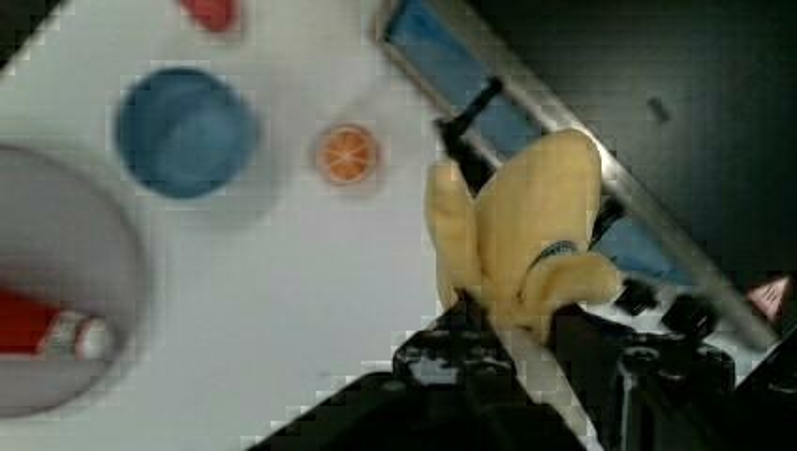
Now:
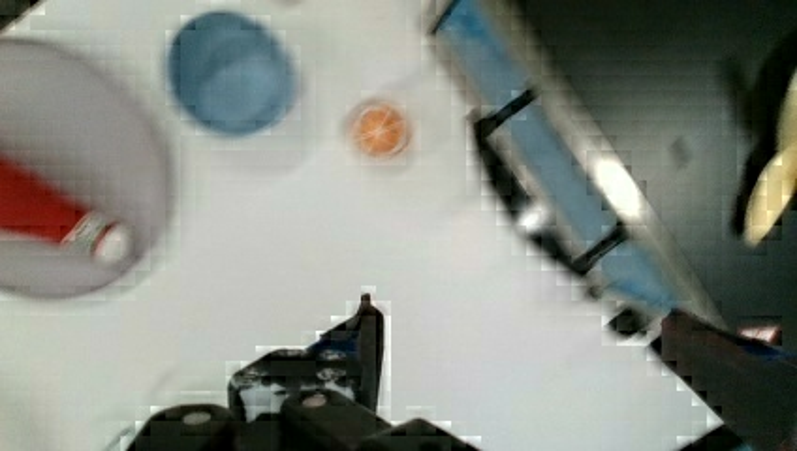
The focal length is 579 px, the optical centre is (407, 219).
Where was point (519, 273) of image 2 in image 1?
hidden
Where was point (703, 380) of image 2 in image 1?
on the gripper
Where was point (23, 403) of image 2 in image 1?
out of view
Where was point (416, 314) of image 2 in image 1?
hidden
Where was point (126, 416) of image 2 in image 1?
out of view
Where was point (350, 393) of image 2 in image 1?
on the gripper
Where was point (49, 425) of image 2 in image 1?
out of view
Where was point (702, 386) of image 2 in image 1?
on the gripper
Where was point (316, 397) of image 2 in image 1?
on the gripper
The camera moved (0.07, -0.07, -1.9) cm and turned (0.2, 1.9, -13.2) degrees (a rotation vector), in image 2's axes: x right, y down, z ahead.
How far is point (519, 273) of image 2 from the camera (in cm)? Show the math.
Match in image 1: hidden, so can't triangulate
Estimated depth ≈ 53.7 cm
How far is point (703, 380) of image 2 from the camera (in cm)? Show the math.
Match in image 1: it moves with the camera, so can't triangulate
Estimated depth ≈ 14.2 cm
